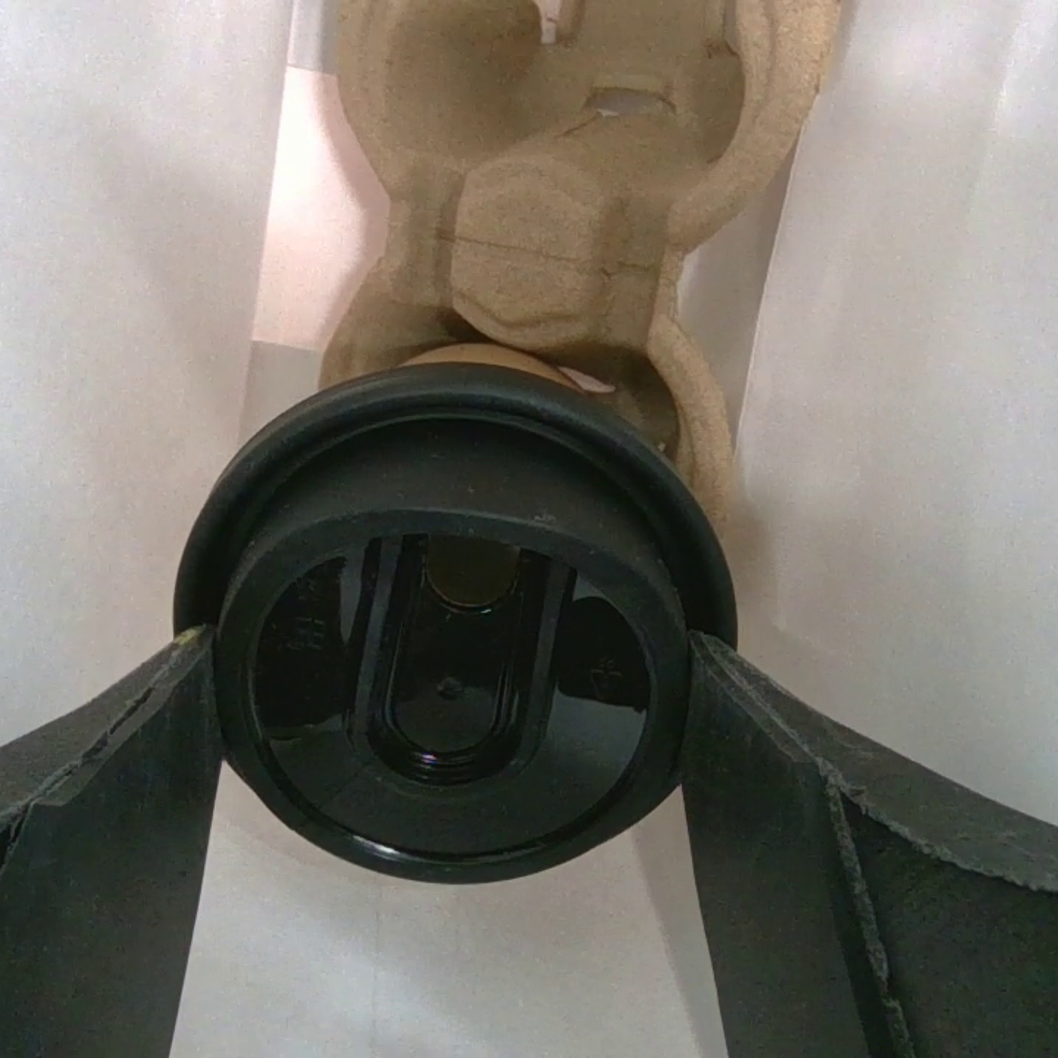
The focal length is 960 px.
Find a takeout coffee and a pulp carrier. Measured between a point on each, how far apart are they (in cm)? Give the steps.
Takeout coffee: pixel (457, 517), depth ≈ 12.1 cm
Pulp carrier: pixel (567, 222), depth ≈ 18.8 cm
Offset across the image ≈ 6.3 cm
Depth offset = 18.8 - 12.1 = 6.7 cm
Straight-line distance = √(offset across the image² + depth offset²) = √(6.3² + 6.7²) = 9.2 cm
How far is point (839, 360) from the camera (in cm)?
23.6
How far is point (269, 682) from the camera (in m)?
0.138
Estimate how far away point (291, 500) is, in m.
0.134
